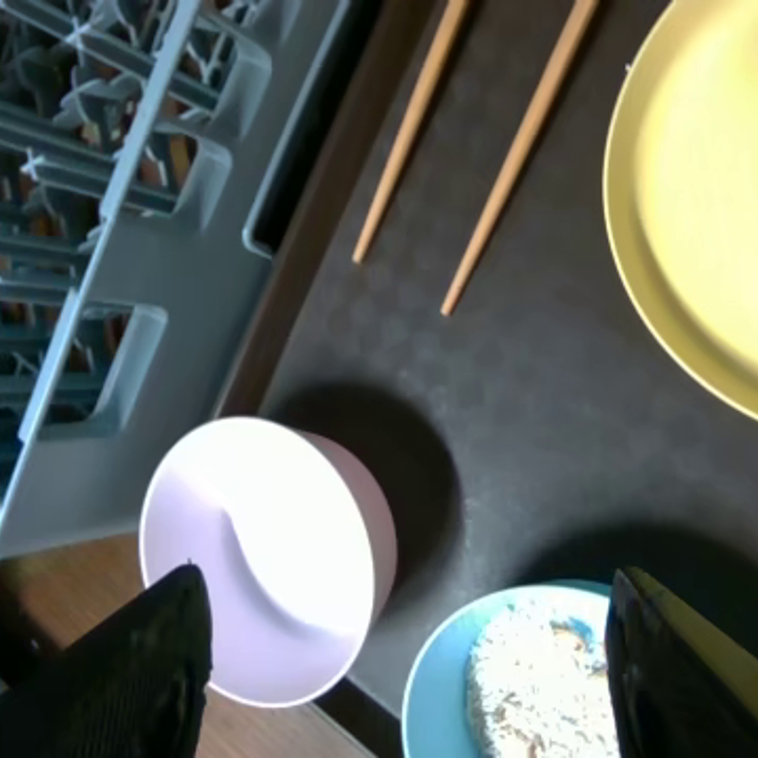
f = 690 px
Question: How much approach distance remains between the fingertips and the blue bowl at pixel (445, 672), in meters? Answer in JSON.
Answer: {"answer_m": 0.124}

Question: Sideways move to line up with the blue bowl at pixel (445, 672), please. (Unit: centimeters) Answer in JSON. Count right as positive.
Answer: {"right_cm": 1.7}

